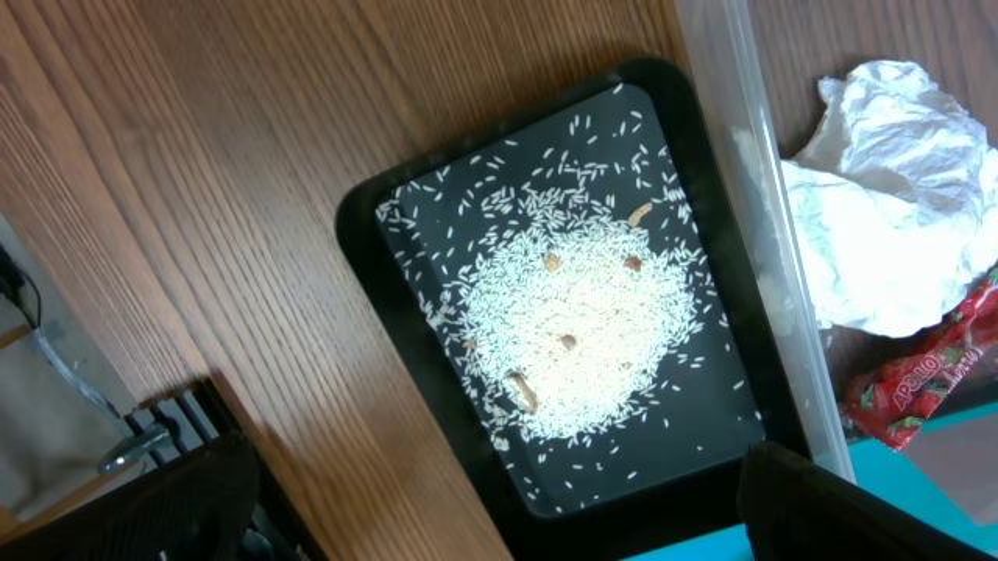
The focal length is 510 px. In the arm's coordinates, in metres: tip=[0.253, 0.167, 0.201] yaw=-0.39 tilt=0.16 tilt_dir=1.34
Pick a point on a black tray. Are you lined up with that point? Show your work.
Black tray: at (711, 430)
Where the gripper would land: (509, 236)
Offset right in the image ≈ 0.134 m
Offset up in the image ≈ -0.126 m
Image right, in the arm's axes = (cos(yaw), sin(yaw)) = (cos(-0.39), sin(-0.39)) = (0.925, -0.380)
Image up, in the arm's axes = (-sin(yaw), cos(yaw)) = (0.380, 0.925)
Move = offset right × image right + offset up × image up = 0.134 × (0.925, -0.380) + (-0.126) × (0.380, 0.925) = (0.076, -0.167) m
Goal = tip + move = (0.253, 0.167) + (0.076, -0.167) = (0.329, 0.000) m
Distance to move = √(0.076² + (-0.167)²) = 0.183 m
Lined up (within 0.02 m)? 0.183 ≥ 0.02, so no
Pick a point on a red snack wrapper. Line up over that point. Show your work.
Red snack wrapper: at (895, 396)
Where the gripper would land: (509, 236)
Offset right in the image ≈ 0.211 m
Offset up in the image ≈ -0.076 m
Image right, in the arm's axes = (cos(yaw), sin(yaw)) = (cos(-0.39), sin(-0.39)) = (0.925, -0.380)
Image up, in the arm's axes = (-sin(yaw), cos(yaw)) = (0.380, 0.925)
Move = offset right × image right + offset up × image up = 0.211 × (0.925, -0.380) + (-0.076) × (0.380, 0.925) = (0.166, -0.150) m
Goal = tip + move = (0.253, 0.167) + (0.166, -0.150) = (0.419, 0.017) m
Distance to move = √(0.166² + (-0.150)²) = 0.224 m
Lined up to begin with (within 0.02 m)? 0.224 ≥ 0.02, so no
